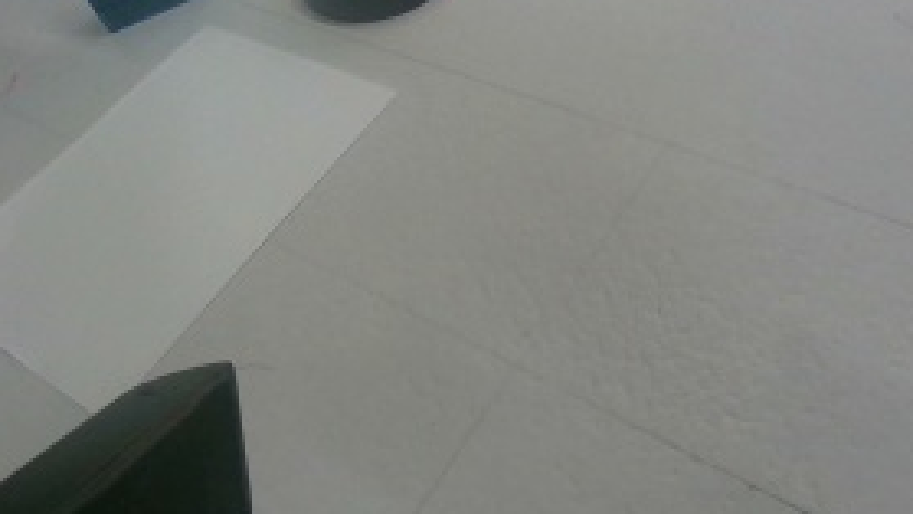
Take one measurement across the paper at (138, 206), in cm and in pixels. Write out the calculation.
Physical span: about 14.8 cm
Opposite edges: (9, 352), (279, 49)
Span in the image = sqrt((279 - 9)^2 + (352 - 49)^2) = 406 px
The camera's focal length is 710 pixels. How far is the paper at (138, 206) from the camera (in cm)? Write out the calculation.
Distance from the camera = focal length * physical span / span in the image = 710 * 14.8 / 406 = 25.9 cm
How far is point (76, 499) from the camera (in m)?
0.061
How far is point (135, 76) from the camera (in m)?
0.286
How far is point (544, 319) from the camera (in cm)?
20.5
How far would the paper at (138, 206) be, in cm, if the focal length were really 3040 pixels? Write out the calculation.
Distance from the camera = focal length * physical span / span in the image = 3040 * 14.8 / 406 = 110.8 cm
